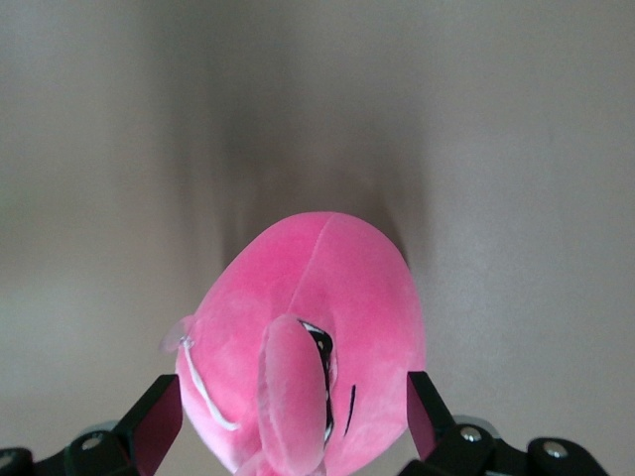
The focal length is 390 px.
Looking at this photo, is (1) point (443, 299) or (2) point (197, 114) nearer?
(1) point (443, 299)

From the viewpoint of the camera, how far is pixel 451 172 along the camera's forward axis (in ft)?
0.98

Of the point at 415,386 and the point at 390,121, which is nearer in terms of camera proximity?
the point at 415,386

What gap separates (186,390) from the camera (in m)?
0.21

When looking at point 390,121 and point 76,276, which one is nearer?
point 390,121

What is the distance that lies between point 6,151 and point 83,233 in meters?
0.13

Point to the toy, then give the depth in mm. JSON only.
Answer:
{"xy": [307, 326], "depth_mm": 188}

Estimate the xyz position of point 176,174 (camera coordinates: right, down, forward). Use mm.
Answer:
(-133, -61, 355)

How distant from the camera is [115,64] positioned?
361 millimetres

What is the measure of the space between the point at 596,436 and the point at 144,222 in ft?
1.38

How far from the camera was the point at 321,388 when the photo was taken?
0.17 m

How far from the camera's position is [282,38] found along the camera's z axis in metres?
0.32

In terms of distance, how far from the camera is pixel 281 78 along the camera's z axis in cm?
32.4

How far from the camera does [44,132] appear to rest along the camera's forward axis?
1.269 ft

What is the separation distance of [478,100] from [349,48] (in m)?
0.11

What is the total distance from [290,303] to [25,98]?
38.7 centimetres

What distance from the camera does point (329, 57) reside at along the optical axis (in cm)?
31.3

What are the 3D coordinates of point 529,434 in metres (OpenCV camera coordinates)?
(0.165, 0.154, 0.299)
